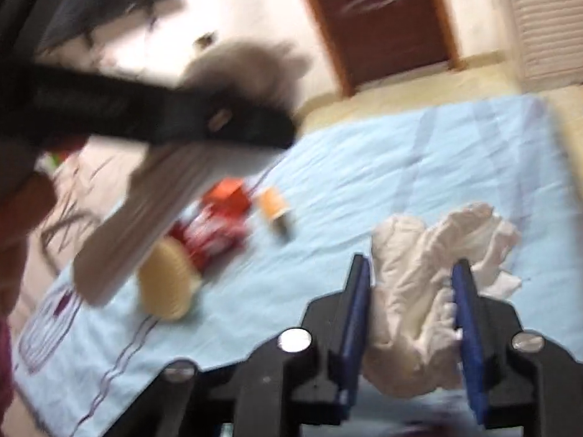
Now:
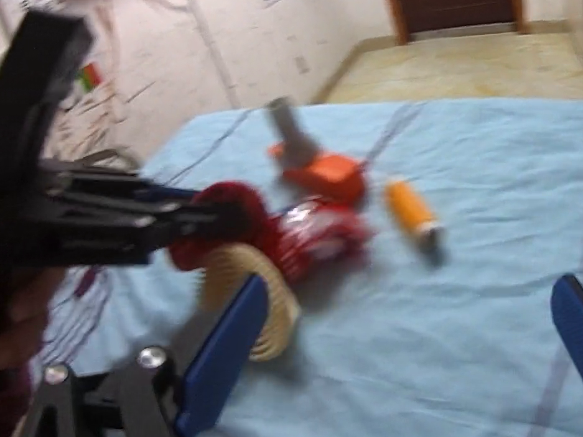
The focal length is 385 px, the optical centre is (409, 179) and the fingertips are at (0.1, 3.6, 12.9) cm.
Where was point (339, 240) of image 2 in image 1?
[225, 239]
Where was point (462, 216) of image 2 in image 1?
[311, 208]
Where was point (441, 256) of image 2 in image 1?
[290, 234]
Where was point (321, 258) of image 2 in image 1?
[214, 253]
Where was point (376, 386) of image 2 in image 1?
[239, 319]
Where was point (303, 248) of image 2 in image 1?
[201, 247]
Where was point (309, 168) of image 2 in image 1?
[211, 192]
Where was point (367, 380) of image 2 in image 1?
[233, 317]
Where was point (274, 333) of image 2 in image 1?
[180, 300]
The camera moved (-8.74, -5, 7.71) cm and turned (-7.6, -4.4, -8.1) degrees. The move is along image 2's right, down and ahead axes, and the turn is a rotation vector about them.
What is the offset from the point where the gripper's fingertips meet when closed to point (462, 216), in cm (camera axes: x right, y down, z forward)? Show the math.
In image 1: (311, 208)
Lens distortion: small
Without the rotation = (311, 208) rotated by (7.6, 4.4, 8.1) degrees = (342, 145)
Disparity in x = 342 - 462 = -120 px
Pixels from centre = 342 - 409 = -67 px
Depth = (focal length * move right - pixels from centre * move ahead) / disparity = (385 * (-8.74) - (-67) * 7.71) / (-120) = (-3364.9 - (-516.57)) / (-120) = -2848.33 / (-120) = 23.7 cm
Right of the camera = (x - centre x) * depth / focal length = (462 - 409) * 23.7 / 385 = 3.3 cm
Down from the camera = (y - centre y) * depth / focal length = (216 - 179) * 23.7 / 385 = 2.3 cm
From the fingertips = (right, down, depth) - fingertips = (3.3, 2.3, 23.7) - (0.1, 3.6, 12.9) = (3.2, -1.3, 10.8) cm
Would the fingertips close on that exact spot? no
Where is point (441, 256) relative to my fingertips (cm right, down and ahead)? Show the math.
In image 1: (290, 234)
Lens distortion: small
Without the rotation = (290, 234) rotated by (7.6, 4.4, 8.1) degrees = (320, 167)
Disparity in x = 320 - 441 = -121 px
Pixels from centre = 320 - 409 = -89 px
Depth = (focal length * move right - pixels from centre * move ahead) / disparity = (385 * (-8.74) - (-89) * 7.71) / (-121) = (-3364.9 - (-686.19)) / (-121) = -2678.71 / (-121) = 22.1 cm
Right of the camera = (x - centre x) * depth / focal length = (441 - 409) * 22.1 / 385 = 1.8 cm
Down from the camera = (y - centre y) * depth / focal length = (256 - 179) * 22.1 / 385 = 4.4 cm
From the fingertips = (right, down, depth) - fingertips = (1.8, 4.4, 22.1) - (0.1, 3.6, 12.9) = (1.7, 0.8, 9.2) cm
Would the fingertips close on that exact spot? no
